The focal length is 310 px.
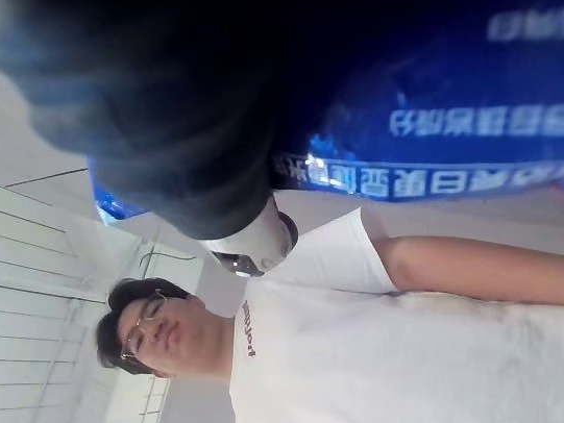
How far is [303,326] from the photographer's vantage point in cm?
51.0

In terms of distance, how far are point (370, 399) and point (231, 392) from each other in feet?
0.960

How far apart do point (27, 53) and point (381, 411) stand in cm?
45.8

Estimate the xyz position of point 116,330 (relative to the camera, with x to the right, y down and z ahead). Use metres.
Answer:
(-0.330, 0.237, 0.609)

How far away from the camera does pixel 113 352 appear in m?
0.603

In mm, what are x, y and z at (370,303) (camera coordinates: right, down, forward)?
(133, 139, 477)

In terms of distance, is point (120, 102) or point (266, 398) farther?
point (266, 398)

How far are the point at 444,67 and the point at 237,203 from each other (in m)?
0.074

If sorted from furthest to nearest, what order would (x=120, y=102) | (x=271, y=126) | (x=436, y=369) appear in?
(x=436, y=369) > (x=271, y=126) > (x=120, y=102)

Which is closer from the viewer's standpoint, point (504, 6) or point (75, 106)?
point (75, 106)

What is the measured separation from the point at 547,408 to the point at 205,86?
435 millimetres

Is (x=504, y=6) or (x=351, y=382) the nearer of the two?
(x=504, y=6)

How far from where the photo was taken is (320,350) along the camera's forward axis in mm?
470

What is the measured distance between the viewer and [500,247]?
41.3 centimetres

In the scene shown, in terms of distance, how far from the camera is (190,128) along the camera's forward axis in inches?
2.64

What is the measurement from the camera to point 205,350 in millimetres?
592

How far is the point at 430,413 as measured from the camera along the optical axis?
35.4 centimetres

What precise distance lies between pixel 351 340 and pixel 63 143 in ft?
1.488

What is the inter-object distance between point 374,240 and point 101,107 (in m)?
0.459

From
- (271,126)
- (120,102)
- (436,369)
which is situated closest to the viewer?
(120,102)

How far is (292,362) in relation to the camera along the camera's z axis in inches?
19.34

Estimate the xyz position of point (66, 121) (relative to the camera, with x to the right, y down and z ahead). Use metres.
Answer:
(-0.045, -0.019, 0.065)

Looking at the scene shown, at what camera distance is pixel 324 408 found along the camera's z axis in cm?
42.6
